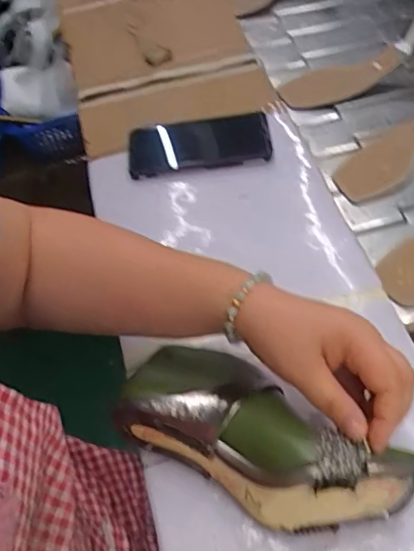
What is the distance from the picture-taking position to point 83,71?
2.516ft

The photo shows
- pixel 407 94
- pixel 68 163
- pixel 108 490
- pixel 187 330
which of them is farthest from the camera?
pixel 68 163

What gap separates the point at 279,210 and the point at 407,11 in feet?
1.62

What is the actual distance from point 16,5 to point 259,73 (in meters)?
0.63

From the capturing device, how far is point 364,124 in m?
0.70

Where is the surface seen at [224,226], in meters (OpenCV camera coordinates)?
(0.020, -0.056, 0.614)

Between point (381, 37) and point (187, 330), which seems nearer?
point (187, 330)

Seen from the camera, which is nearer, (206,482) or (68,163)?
(206,482)

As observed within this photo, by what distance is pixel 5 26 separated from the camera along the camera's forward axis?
3.513 feet

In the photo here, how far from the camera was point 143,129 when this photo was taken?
2.129 ft

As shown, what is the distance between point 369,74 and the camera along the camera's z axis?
738 millimetres

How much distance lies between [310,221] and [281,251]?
0.152 ft

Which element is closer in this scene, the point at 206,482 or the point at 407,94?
the point at 206,482

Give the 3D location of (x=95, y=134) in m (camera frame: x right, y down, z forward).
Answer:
(-0.136, -0.172, 0.668)

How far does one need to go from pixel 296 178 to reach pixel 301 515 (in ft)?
1.16

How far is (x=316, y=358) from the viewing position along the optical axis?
0.36 m

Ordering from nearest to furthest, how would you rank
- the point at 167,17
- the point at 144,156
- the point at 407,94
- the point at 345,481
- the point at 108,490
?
1. the point at 345,481
2. the point at 108,490
3. the point at 144,156
4. the point at 407,94
5. the point at 167,17

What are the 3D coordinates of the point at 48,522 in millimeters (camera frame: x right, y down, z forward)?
(-94, 147, 325)

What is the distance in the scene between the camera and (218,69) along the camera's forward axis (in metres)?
0.72

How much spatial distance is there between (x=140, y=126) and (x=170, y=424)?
0.39 meters

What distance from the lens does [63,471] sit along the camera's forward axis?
1.120 ft

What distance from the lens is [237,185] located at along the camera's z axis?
608mm

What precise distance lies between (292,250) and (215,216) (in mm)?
96
